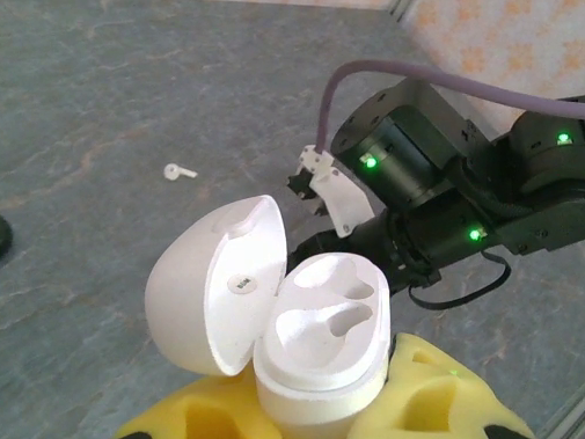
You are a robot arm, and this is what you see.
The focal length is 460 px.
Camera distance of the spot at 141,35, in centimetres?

Around 57.8 cm.

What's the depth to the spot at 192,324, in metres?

The spot at 192,324 sits about 0.065 m away.

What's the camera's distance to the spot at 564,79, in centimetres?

Maybe 71.3 cm.

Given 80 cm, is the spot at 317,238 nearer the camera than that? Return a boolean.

true

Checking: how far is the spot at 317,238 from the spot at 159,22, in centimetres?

Approximately 43.6 cm.

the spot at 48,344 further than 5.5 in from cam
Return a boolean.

true

